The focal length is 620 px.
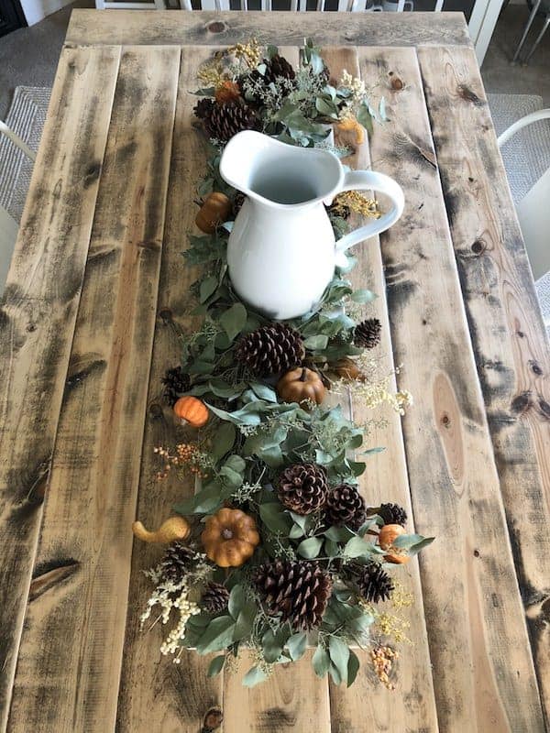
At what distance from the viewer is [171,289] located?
3.33 ft

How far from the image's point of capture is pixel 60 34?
2383 mm

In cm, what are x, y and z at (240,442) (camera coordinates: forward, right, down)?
(79, -4, 10)

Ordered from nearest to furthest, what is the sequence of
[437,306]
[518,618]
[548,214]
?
[518,618] → [437,306] → [548,214]

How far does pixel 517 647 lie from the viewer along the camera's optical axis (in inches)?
30.3

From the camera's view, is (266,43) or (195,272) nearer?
(195,272)

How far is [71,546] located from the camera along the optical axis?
2.64ft

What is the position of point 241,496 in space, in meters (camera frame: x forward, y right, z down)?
(0.73, -0.04, 0.15)

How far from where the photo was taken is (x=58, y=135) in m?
1.18

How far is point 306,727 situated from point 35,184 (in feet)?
3.16

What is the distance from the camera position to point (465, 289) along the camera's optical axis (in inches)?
40.6

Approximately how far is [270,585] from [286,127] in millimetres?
731

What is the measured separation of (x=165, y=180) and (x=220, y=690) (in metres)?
0.83

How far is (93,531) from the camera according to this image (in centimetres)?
81

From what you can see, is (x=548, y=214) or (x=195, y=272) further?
(x=548, y=214)

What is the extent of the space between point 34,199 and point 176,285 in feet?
1.05

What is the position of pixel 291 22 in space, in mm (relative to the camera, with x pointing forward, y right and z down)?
(1347, 35, -750)

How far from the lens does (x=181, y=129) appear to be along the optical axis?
3.92 ft

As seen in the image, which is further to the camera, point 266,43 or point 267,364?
point 266,43

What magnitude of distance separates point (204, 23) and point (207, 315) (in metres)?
0.80

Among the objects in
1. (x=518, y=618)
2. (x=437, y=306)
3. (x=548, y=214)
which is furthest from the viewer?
(x=548, y=214)

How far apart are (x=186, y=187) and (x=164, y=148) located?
11 centimetres

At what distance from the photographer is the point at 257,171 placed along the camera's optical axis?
0.75 m
